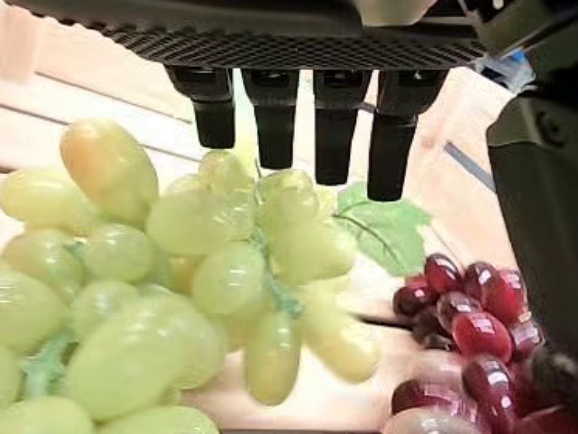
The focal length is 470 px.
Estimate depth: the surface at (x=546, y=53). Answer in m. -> roughly 0.060 metres
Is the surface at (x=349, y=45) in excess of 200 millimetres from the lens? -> nope
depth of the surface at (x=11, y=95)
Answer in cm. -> roughly 29.9 centimetres
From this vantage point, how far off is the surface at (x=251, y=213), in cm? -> roughly 15.0 centimetres
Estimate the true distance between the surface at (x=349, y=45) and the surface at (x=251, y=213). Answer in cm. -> roughly 8.1 centimetres
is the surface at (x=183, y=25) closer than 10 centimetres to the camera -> yep
